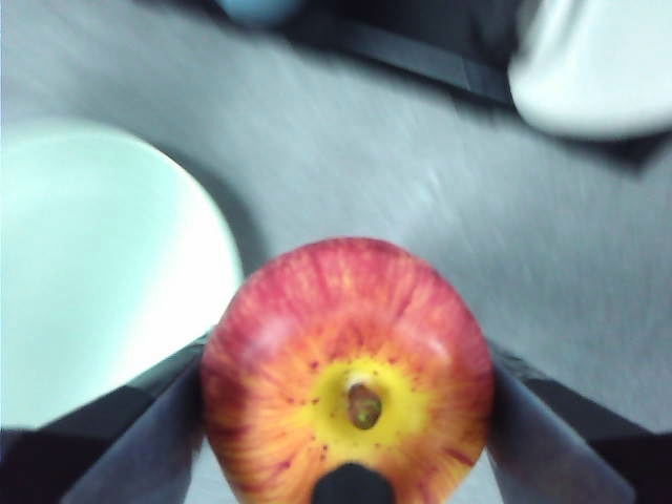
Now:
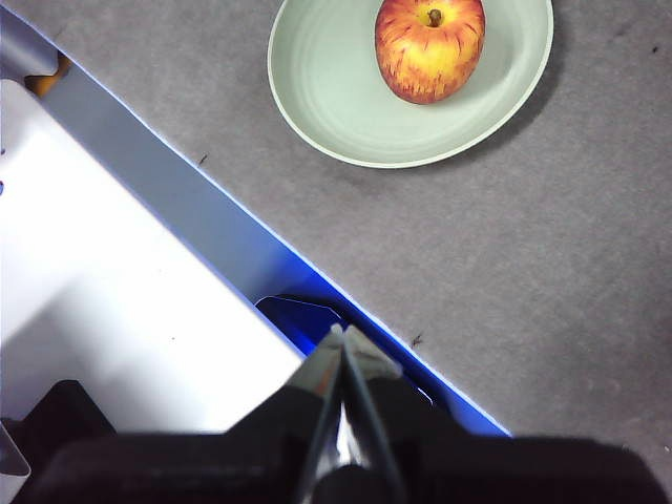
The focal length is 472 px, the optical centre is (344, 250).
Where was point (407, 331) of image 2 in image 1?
out of view
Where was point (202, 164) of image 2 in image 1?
out of view
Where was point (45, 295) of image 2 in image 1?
out of view
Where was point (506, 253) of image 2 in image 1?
out of view
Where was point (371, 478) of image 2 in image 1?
on the gripper
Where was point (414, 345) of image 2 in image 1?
out of view
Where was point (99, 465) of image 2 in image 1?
on the gripper
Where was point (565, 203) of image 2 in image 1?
out of view
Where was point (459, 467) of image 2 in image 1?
on the gripper
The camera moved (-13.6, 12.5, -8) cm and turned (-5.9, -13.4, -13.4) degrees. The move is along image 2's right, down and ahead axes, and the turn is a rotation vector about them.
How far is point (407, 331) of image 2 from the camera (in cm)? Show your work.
Same point in image 1: out of view, so can't triangulate
Depth ≈ 31.0 cm
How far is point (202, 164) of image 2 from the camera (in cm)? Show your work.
Same point in image 1: out of view, so can't triangulate
Depth ≈ 38.2 cm
